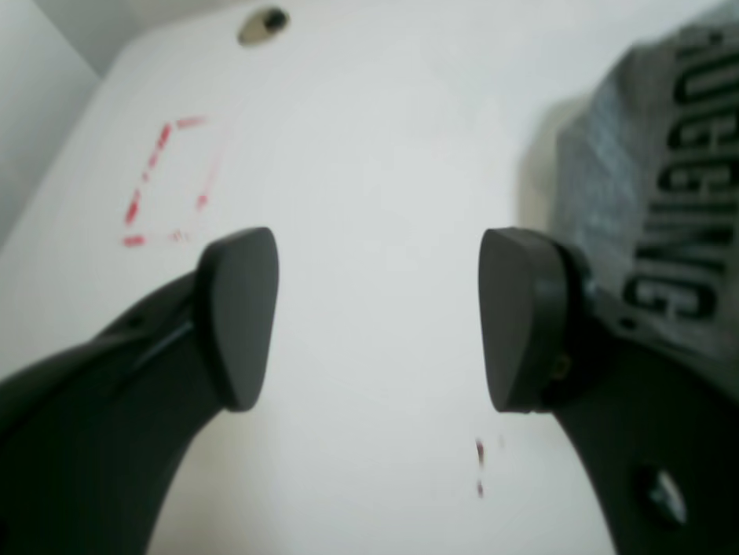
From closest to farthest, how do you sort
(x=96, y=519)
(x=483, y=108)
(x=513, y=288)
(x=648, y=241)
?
(x=96, y=519)
(x=513, y=288)
(x=648, y=241)
(x=483, y=108)

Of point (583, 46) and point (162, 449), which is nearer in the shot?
point (162, 449)

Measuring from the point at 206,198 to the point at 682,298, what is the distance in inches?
13.65

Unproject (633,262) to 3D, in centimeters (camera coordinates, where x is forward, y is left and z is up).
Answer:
(19.7, -12.6, 0.7)

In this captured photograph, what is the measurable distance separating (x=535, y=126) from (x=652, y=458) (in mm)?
271

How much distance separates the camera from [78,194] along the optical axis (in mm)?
447

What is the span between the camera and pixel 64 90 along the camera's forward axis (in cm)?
67.6

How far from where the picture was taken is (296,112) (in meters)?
0.399

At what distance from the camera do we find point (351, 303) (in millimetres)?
265

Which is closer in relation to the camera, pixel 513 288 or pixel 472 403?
pixel 513 288

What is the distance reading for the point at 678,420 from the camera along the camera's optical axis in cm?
6.0

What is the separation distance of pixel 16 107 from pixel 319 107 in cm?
50.7

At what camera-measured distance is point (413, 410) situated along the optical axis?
0.217 meters

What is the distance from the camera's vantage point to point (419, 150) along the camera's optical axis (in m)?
0.317

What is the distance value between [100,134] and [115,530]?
550 mm

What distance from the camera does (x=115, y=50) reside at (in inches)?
27.64

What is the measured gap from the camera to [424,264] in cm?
26.2

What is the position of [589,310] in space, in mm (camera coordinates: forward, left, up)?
(76, -40, -6)

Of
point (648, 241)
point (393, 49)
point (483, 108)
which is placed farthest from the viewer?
point (393, 49)

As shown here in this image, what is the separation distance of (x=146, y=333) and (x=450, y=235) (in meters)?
0.215

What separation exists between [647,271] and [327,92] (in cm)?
31.6

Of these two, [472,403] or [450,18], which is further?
[450,18]

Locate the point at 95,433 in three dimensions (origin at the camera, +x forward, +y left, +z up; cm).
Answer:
(6.4, 4.0, -2.3)
